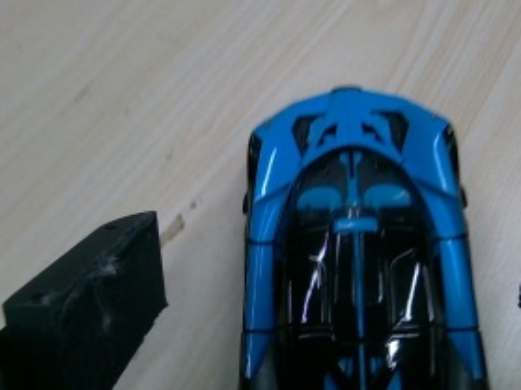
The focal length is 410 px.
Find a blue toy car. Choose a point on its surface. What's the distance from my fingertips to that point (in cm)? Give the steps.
Where the fingertips would meet: at (340, 228), depth ~ 11.4 cm
Blue toy car: at (363, 355), depth ~ 9.5 cm
Ahead = object depth - fingertip depth = 9.5 - 11.4 = -1.9 cm
Right of the fingertips ~ 0.4 cm
Down from the fingertips ~ 2.9 cm
Distance = sqrt(ahead**2 + right**2 + down**2) = sqrt((-1.9)**2 + 0.4**2 + 2.9**2) = 3.5 cm
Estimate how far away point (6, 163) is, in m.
0.175
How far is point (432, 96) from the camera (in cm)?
16.3
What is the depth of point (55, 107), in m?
0.185
